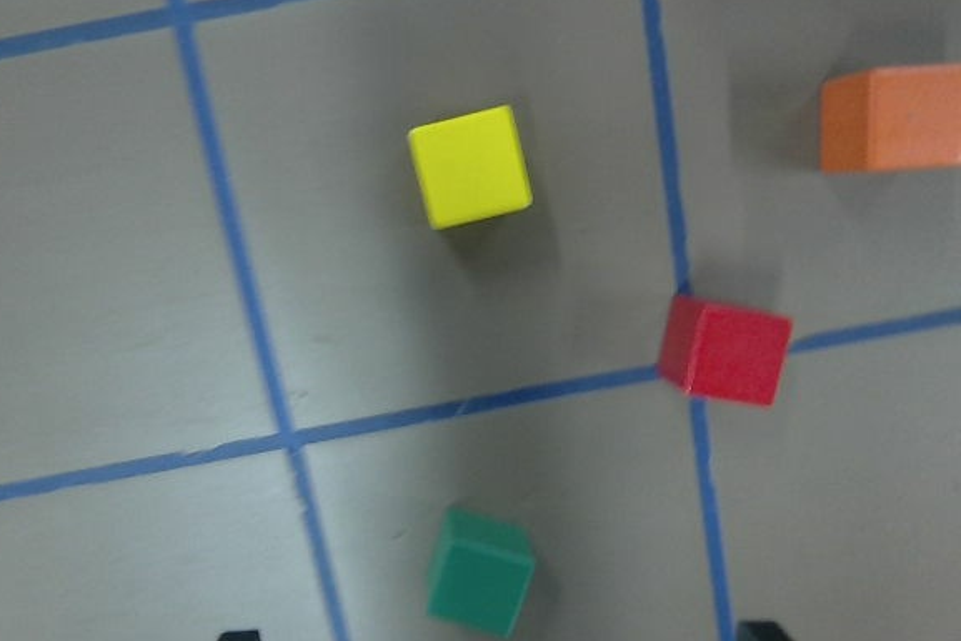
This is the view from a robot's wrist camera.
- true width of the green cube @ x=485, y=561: 5.4 centimeters
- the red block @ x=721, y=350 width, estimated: 6.5 centimeters
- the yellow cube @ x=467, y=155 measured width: 5.3 centimeters
